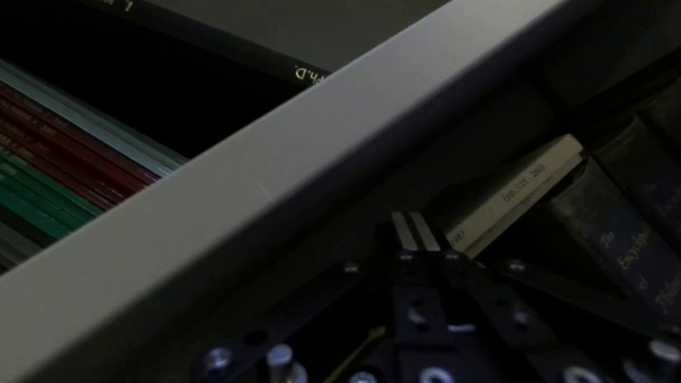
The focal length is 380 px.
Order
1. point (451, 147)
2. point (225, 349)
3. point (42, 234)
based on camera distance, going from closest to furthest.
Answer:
1. point (225, 349)
2. point (42, 234)
3. point (451, 147)

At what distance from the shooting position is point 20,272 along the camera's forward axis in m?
0.091

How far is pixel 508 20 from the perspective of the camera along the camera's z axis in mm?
138

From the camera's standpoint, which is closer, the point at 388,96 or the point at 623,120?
the point at 388,96

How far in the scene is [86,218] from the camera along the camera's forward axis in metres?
0.217

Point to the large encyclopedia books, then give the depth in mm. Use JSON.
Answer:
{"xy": [625, 253], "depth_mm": 208}

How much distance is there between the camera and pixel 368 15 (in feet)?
1.612

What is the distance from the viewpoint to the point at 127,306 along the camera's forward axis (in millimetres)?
94

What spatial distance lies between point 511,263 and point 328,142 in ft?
0.226

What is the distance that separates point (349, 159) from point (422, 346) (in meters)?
0.059

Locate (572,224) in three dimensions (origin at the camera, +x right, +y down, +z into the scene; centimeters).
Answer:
(12.3, 1.8, 20.5)

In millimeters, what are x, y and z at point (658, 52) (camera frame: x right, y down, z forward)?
(292, -128, 357)

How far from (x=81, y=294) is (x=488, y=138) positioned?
459mm

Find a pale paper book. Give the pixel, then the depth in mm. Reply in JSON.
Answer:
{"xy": [515, 194], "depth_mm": 183}

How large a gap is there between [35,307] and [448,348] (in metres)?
0.095

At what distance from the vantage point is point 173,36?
0.606 ft

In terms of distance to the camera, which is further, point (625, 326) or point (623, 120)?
point (623, 120)

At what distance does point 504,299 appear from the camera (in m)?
0.097

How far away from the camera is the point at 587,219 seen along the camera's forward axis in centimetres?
20.7
